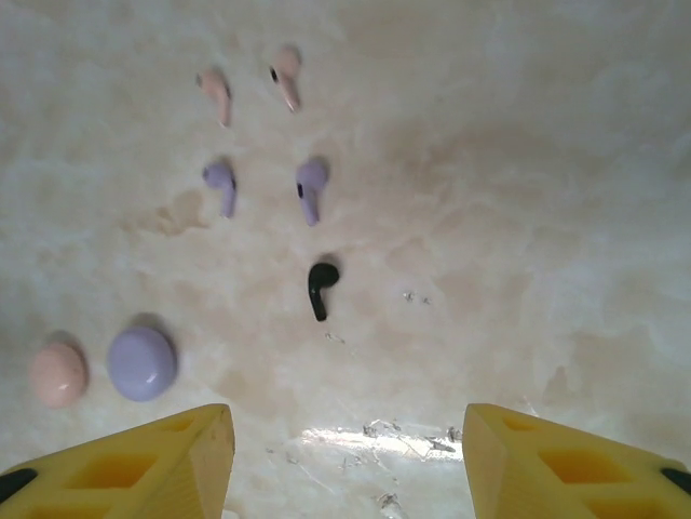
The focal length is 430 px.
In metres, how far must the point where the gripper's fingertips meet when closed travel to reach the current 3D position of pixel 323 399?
0.154

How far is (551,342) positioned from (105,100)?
1.060 feet

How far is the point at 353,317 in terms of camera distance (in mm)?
231

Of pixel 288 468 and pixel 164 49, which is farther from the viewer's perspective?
pixel 164 49

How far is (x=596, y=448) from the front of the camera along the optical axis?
0.070m

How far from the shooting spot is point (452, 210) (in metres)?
0.208

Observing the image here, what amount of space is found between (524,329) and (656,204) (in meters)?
0.075

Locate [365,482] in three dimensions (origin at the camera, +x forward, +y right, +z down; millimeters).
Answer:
(233, 11, 121)

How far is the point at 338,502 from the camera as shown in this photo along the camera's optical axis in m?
0.240

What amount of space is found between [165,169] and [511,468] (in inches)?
10.79

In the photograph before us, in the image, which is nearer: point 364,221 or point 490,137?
point 490,137

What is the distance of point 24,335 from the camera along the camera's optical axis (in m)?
0.349

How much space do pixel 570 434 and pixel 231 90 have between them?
0.825ft

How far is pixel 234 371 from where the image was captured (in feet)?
0.869

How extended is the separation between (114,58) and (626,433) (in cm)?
37.4

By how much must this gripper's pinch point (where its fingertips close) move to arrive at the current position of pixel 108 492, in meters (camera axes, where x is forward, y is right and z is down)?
(-0.034, -0.034, -0.003)

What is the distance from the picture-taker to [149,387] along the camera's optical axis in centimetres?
27.0

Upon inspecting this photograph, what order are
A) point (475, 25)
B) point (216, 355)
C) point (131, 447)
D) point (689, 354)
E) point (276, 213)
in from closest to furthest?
point (131, 447), point (689, 354), point (475, 25), point (276, 213), point (216, 355)

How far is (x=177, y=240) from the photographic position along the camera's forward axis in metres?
0.278

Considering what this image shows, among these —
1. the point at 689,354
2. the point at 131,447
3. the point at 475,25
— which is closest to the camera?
the point at 131,447

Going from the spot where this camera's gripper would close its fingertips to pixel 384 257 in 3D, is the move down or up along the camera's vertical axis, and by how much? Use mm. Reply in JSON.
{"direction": "up", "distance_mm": 39}

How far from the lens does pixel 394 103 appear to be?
8.54 inches

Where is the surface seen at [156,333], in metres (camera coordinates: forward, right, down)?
(0.279, -0.125, 0.046)

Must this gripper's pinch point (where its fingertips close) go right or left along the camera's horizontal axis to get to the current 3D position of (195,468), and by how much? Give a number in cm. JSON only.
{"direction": "left", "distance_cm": 2.7}

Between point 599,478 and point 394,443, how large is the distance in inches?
6.67

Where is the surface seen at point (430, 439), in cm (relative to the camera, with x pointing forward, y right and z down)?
(21.7, 4.3, 9.0)

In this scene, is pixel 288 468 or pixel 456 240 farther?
pixel 288 468
